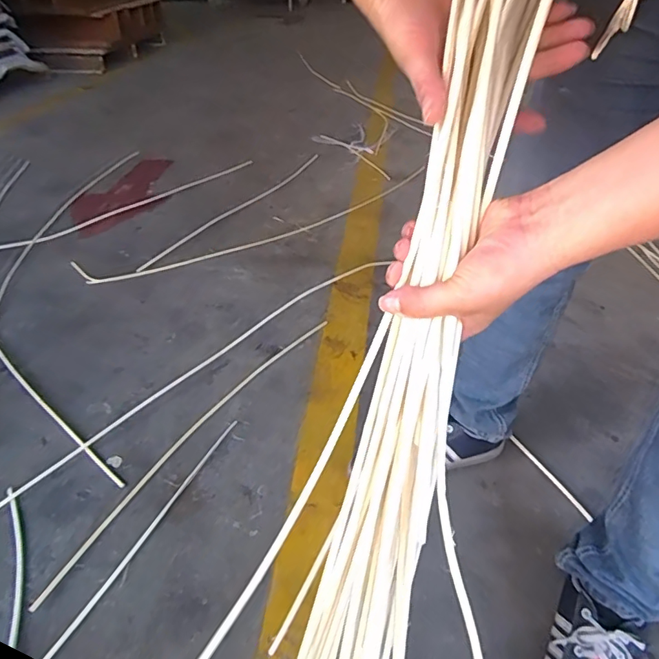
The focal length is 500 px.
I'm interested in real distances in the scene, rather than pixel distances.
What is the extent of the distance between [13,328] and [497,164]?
1.182 meters

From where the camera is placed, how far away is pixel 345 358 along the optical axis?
1.067 m

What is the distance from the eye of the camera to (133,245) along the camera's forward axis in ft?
4.792

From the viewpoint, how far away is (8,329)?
3.823ft

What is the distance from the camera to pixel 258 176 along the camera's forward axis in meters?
1.869

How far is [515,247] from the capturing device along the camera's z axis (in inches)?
12.78

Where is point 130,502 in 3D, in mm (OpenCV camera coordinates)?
(-315, 274, 811)

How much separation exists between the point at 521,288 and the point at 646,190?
9.3 cm

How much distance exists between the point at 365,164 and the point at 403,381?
1.684 m

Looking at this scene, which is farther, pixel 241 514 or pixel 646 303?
pixel 646 303

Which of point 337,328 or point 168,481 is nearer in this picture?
point 168,481

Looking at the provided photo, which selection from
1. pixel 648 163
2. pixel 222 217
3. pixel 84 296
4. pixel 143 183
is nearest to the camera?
pixel 648 163

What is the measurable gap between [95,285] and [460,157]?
45.47 inches

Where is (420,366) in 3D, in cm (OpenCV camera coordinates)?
(6.9, 2.7, 37.3)

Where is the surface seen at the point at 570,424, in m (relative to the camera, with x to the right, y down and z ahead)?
(0.453, 0.178, 0.917)

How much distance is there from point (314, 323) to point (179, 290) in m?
0.377

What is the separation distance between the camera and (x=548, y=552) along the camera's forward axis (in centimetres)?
71.8

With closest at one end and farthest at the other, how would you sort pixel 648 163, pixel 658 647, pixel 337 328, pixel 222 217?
pixel 648 163 → pixel 658 647 → pixel 337 328 → pixel 222 217

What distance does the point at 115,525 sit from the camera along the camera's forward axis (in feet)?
2.563

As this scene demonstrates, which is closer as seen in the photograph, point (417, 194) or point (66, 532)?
point (66, 532)

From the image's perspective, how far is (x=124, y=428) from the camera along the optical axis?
0.923 metres

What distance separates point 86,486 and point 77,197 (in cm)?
119.6

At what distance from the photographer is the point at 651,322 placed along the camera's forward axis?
118.3 centimetres
